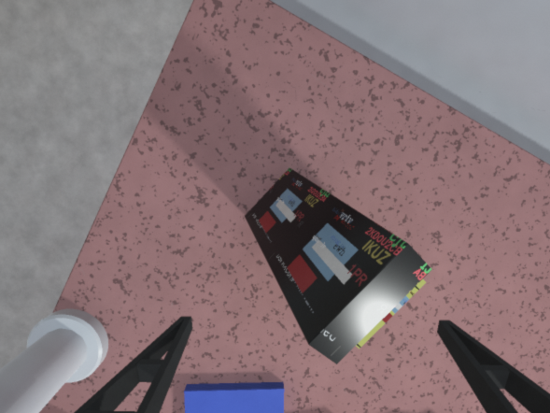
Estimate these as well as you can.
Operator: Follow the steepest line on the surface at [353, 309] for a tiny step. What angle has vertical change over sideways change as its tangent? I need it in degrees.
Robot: 16°
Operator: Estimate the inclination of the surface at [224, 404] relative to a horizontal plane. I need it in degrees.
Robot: 0°
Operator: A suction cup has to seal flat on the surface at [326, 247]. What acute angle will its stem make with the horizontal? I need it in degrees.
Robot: 16°
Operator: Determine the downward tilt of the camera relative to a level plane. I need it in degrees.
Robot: 84°
